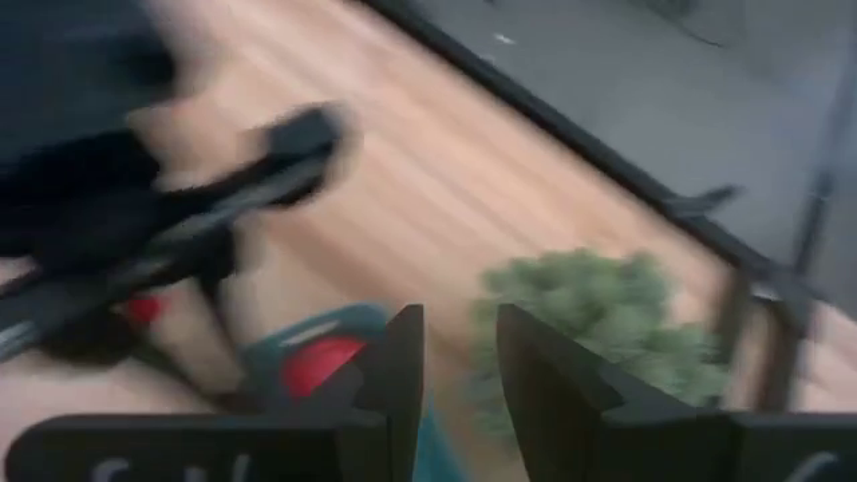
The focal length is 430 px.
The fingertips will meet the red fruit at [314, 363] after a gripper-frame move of 3.1 inches left, 4.2 inches down and 5.0 inches forward.
